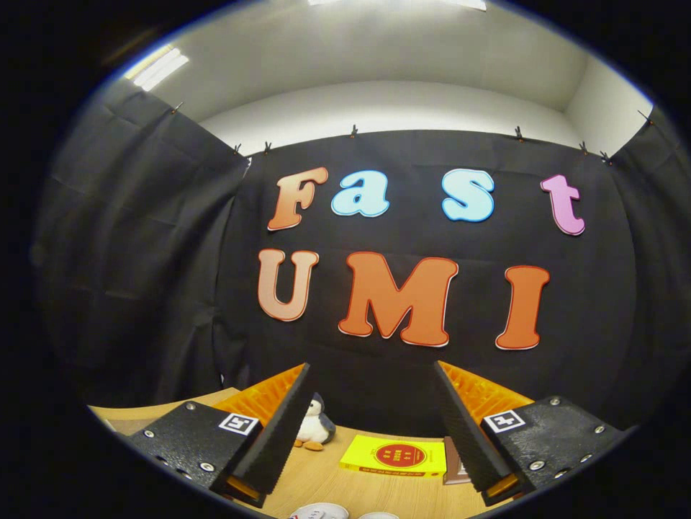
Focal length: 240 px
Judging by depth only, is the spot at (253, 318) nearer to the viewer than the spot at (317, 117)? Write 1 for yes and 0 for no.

1

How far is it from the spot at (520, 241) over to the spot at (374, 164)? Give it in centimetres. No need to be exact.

Approx. 66cm

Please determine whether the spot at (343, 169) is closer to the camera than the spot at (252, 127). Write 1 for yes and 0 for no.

1

